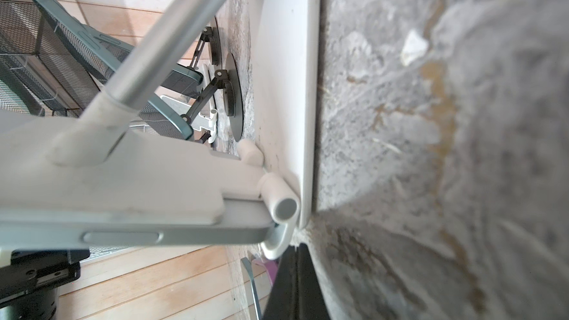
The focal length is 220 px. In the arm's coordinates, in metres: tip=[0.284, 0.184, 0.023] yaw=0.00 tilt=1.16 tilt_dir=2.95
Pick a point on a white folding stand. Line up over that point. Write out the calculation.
White folding stand: at (97, 183)
Spot straight below the gripper: (292, 255)
Error right in the image ≈ -0.009 m
Error up in the image ≈ 0.043 m
Image right, in the arm's axes = (cos(yaw), sin(yaw)) = (cos(0.00), sin(0.00)) = (1.000, 0.000)
Image up, in the arm's axes = (-sin(yaw), cos(yaw)) = (0.000, 1.000)
Move = error right × image right + error up × image up = -0.009 × (1.000, 0.000) + 0.043 × (0.000, 1.000) = (-0.009, 0.043) m
New position = tip + move = (0.284, 0.184) + (-0.009, 0.043) = (0.275, 0.227) m
Length of the move = √((-0.009)² + 0.043²) = 0.044 m
Lined up before the move (within 0.02 m)? 0.044 ≥ 0.02, so no
